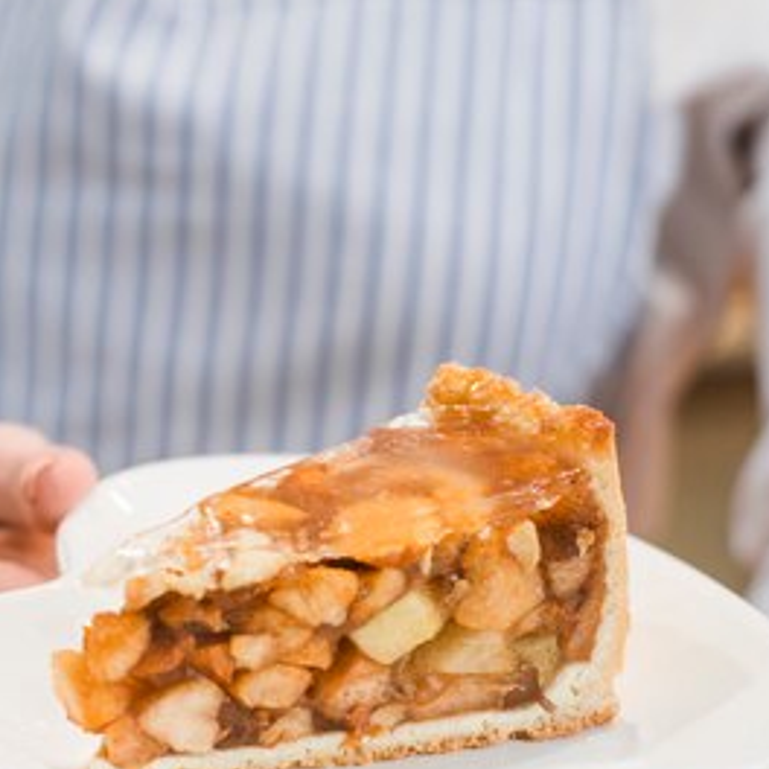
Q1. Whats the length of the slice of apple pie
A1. 12.0 centimetres

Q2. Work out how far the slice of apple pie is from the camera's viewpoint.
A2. 73.9 centimetres

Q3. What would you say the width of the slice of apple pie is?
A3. 6.5 centimetres

